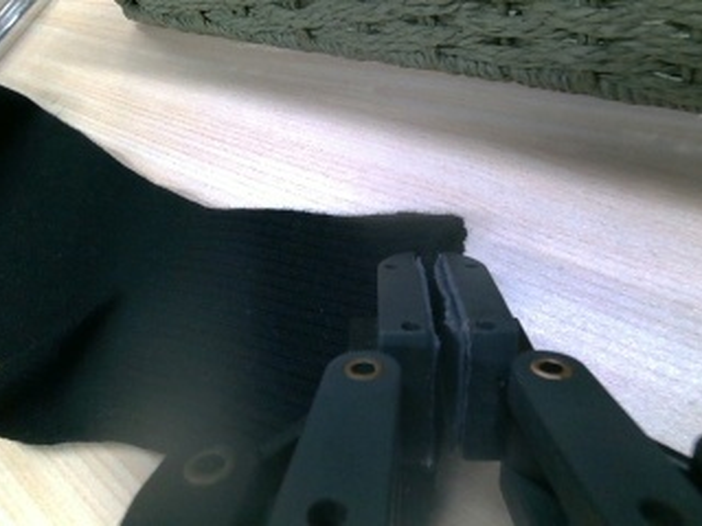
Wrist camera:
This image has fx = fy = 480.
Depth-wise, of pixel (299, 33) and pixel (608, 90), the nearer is pixel (608, 90).
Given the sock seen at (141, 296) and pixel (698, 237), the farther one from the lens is the sock seen at (141, 296).
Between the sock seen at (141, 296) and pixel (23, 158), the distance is 11.0 cm.
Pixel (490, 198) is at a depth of 12.6 cm.
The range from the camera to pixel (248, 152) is 16.9 cm.
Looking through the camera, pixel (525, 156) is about 12.7 cm away.
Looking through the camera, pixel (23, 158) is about 21.2 cm away.
